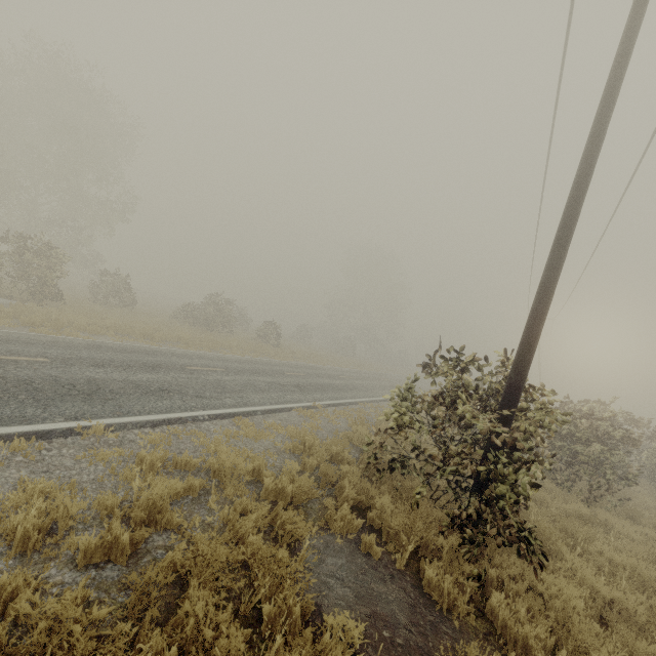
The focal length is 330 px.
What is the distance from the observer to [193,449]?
6473mm

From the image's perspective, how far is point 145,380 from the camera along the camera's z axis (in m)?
8.97

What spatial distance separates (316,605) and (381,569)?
1390 mm

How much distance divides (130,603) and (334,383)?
15.3 metres

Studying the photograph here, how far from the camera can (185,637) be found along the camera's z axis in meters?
2.89

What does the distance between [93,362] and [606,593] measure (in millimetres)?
12135

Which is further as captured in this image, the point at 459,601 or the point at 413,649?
the point at 459,601

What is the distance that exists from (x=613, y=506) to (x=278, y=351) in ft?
65.1

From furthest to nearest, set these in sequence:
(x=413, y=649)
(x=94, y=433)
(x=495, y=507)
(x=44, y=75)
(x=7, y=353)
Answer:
1. (x=44, y=75)
2. (x=7, y=353)
3. (x=94, y=433)
4. (x=495, y=507)
5. (x=413, y=649)

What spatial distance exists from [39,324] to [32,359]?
19.7ft

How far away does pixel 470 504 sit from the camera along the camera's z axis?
5.47 m

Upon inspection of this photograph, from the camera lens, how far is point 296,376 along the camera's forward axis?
55.1 ft

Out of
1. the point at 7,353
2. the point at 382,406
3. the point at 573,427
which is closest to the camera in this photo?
the point at 7,353

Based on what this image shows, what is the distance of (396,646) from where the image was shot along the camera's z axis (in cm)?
372

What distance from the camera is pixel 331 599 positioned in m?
4.14

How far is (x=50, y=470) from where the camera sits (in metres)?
4.62

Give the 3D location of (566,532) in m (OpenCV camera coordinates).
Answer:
(5.32, 4.57, 7.32)

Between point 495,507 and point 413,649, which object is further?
point 495,507

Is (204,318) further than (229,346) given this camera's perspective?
Yes

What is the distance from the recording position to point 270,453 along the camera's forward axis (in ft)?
23.7

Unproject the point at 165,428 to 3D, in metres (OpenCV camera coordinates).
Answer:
(-3.43, 2.13, 6.93)

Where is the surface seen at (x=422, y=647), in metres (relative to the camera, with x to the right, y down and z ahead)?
(1.10, 3.71, 3.81)

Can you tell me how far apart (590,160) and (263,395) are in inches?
404
